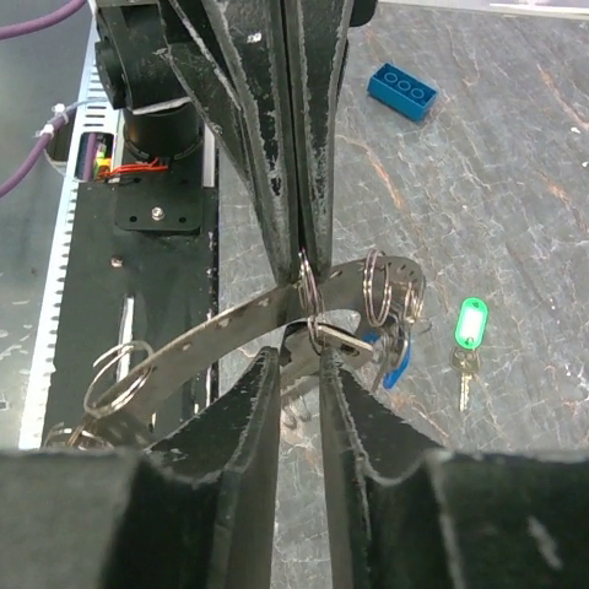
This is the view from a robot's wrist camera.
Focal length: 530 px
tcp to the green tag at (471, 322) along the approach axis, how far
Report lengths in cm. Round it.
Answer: Around 18 cm to go.
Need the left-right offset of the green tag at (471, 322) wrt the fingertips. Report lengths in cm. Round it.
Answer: Close to 14 cm to the right.
